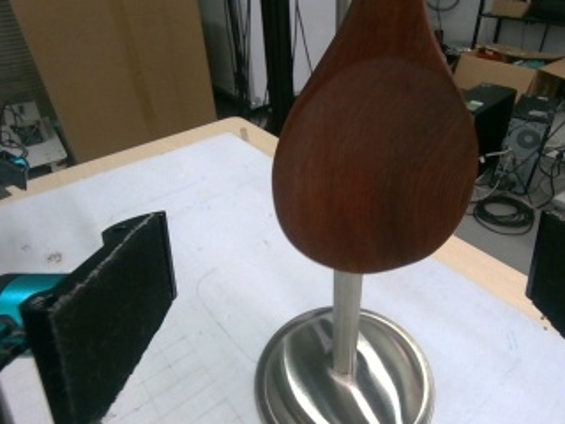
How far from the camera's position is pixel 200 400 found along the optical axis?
0.317 m

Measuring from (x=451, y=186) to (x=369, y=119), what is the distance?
0.137 ft

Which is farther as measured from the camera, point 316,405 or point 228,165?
point 228,165

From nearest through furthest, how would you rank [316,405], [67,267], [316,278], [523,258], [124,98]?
[316,405], [316,278], [67,267], [523,258], [124,98]

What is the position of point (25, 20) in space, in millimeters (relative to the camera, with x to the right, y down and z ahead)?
(-1018, -763, 1589)

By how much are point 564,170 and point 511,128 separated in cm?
51.0

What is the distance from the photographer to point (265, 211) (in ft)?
1.730

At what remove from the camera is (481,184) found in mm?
1662

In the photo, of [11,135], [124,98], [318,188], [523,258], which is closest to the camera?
[318,188]

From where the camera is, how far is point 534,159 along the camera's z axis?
1.504 meters

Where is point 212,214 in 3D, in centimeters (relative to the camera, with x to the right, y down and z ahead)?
(-9.3, 0.4, 52.9)

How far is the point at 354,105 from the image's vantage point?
123 millimetres

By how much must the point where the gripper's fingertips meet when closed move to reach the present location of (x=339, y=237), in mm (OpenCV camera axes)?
(7, 4, 46)

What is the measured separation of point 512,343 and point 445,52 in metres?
3.264

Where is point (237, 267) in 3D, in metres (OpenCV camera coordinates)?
(-0.050, 0.063, 0.441)

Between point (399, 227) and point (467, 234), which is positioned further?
point (467, 234)

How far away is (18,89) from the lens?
2248 millimetres

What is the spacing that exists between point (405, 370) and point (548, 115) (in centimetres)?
158.7

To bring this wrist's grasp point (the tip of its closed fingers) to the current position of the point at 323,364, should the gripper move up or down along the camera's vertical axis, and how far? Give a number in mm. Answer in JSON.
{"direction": "down", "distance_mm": 124}

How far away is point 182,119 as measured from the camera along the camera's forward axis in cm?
208.9

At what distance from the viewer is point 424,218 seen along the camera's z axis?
0.493 feet

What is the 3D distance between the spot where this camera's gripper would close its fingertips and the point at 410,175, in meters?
0.048

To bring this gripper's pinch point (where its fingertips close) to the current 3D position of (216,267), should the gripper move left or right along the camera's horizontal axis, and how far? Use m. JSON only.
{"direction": "left", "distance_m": 0.091}

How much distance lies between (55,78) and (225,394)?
1850mm

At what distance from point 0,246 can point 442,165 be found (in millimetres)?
556

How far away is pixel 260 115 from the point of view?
223.4 cm

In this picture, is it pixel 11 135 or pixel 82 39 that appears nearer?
pixel 82 39
